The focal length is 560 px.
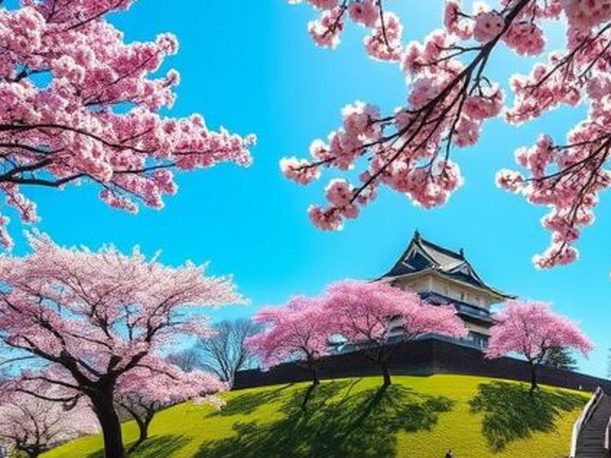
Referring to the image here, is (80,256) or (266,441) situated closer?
(80,256)

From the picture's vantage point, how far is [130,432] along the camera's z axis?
150ft

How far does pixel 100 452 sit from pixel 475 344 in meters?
29.2

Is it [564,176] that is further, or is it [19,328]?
[19,328]

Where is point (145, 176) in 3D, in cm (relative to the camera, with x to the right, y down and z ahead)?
(-305, -99, 1286)

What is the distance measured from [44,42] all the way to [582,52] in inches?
410

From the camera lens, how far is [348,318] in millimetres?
40029

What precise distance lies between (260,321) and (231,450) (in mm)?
13121

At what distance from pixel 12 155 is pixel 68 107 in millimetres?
3150

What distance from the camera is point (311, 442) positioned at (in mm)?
31820

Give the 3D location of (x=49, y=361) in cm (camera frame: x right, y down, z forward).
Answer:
(-946, 537, 2451)

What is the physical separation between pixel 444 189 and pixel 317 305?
3673cm

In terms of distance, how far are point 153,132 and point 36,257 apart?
15571mm

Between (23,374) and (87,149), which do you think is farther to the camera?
(23,374)

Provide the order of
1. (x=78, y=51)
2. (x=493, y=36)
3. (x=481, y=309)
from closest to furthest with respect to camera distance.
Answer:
(x=493, y=36), (x=78, y=51), (x=481, y=309)

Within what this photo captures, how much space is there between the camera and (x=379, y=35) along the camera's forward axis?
5403mm

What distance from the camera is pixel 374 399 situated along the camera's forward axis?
35162mm

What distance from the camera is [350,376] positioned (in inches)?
1685

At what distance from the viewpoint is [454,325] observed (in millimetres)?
42873

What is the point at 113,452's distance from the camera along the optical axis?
2546 cm

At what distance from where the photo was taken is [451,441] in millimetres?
29095

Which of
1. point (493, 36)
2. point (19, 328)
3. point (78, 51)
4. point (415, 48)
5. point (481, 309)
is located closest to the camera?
point (493, 36)

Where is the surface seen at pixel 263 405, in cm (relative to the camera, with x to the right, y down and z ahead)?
(-252, 1291, 4140)
